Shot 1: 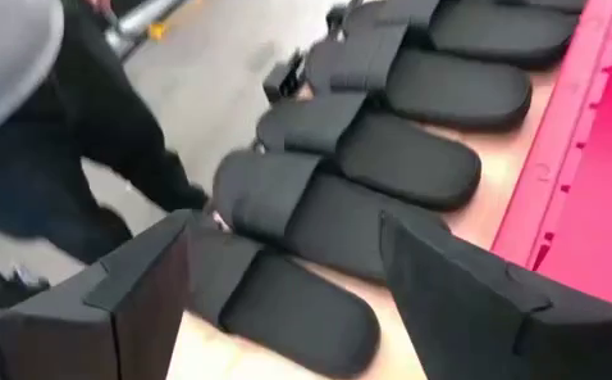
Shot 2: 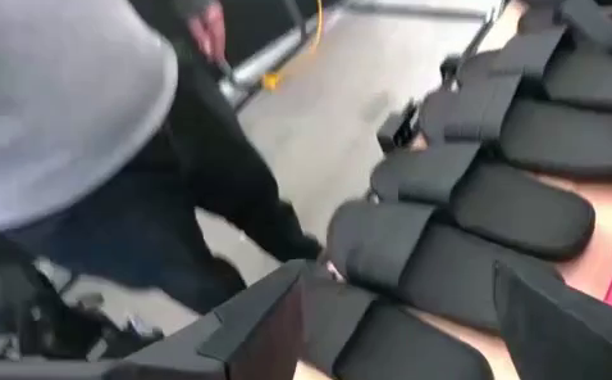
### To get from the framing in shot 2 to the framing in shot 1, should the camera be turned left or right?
right

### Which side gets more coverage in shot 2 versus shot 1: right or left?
left

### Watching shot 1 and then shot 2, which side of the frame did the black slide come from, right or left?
left

